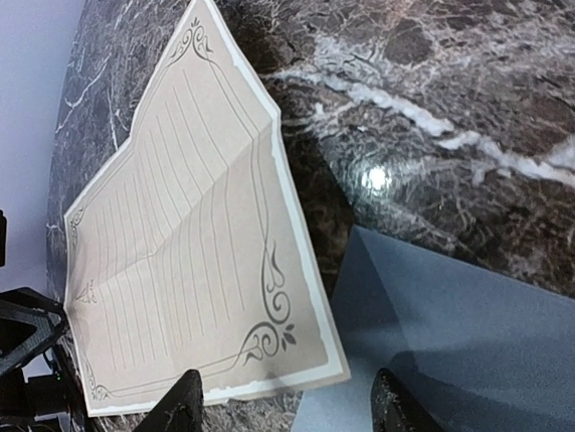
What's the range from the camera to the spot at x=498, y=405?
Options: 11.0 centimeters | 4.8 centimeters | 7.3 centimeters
7.3 centimeters
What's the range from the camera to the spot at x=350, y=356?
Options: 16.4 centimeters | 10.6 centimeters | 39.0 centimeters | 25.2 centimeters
10.6 centimeters
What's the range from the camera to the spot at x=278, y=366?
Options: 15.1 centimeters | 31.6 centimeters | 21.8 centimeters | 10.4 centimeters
10.4 centimeters
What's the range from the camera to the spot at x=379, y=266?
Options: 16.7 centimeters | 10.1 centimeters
10.1 centimeters
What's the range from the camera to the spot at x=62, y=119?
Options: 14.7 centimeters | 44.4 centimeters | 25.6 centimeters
44.4 centimeters
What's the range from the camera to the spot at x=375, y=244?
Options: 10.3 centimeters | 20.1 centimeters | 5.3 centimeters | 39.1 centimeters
10.3 centimeters
